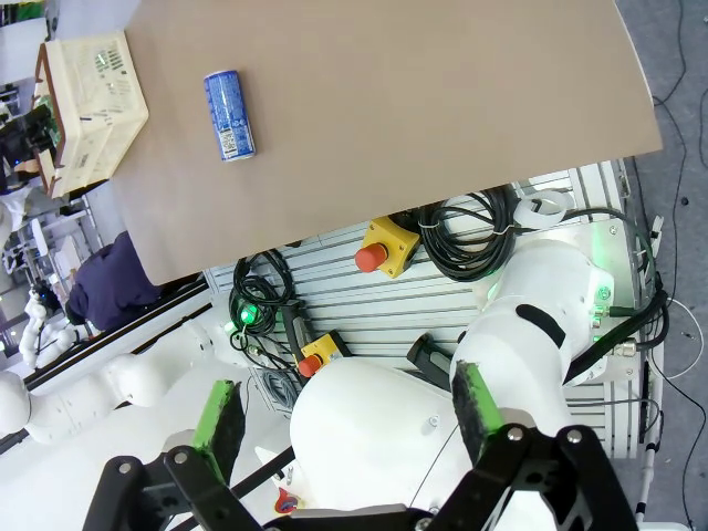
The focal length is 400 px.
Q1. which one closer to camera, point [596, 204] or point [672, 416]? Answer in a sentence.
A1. It looks like point [596, 204] is nearer.

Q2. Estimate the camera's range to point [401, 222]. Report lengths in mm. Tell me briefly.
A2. Roughly 601 mm.

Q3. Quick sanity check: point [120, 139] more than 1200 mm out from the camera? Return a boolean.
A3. false

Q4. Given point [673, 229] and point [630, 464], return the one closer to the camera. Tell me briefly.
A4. Point [630, 464], by the look of it.

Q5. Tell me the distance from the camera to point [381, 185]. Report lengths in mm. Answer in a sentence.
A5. I'd estimate 474 mm.

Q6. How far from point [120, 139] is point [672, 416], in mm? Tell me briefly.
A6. Estimated: 1999 mm.

